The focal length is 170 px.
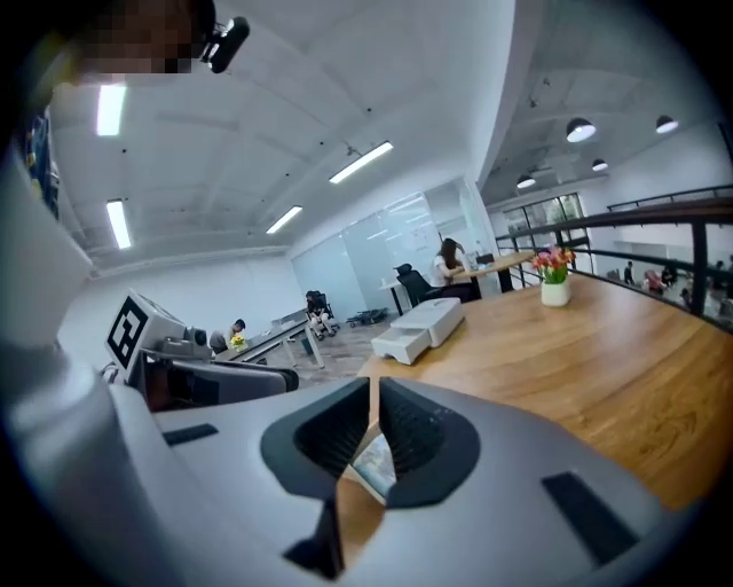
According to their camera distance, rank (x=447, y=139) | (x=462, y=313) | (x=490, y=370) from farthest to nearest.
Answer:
(x=447, y=139)
(x=462, y=313)
(x=490, y=370)

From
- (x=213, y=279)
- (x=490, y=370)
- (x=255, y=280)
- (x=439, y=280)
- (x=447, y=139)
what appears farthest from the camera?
(x=255, y=280)

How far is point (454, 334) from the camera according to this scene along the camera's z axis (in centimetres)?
57.8

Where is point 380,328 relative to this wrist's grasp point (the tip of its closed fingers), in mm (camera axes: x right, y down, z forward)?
(145, 676, 3182)

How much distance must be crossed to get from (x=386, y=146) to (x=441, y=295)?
231.4cm

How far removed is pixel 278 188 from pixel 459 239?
4.294 m

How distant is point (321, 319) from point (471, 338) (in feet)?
12.004

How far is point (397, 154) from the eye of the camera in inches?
122.86

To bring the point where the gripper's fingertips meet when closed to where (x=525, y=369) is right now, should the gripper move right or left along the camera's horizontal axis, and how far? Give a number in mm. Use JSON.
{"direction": "right", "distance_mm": 338}

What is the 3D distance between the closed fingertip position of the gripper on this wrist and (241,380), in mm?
100

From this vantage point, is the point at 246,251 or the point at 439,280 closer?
the point at 439,280

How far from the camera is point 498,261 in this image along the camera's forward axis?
1.590 meters

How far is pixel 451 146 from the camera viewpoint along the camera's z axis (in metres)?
2.697

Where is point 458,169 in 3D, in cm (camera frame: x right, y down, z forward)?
(169.4, -243.1, 281.8)

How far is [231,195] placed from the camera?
2.879 m

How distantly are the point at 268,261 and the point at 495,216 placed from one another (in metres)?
7.460

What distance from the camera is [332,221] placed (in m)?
4.204

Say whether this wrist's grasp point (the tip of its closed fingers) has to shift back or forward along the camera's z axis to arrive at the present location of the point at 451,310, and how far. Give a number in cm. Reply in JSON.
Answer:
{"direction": "forward", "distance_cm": 50.6}

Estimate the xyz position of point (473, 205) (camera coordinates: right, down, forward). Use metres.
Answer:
(1.997, -1.703, 2.968)

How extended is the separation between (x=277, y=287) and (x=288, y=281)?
1.297 ft

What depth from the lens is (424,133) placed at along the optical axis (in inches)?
107.06

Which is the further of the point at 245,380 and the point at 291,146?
the point at 291,146

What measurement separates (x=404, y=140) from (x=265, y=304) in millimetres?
5214

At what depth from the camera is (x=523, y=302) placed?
0.569 meters

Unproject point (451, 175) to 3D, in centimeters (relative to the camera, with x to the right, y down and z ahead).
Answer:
(156.6, -230.6, 291.5)

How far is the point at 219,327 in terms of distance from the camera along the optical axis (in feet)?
10.400

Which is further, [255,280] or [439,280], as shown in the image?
[255,280]
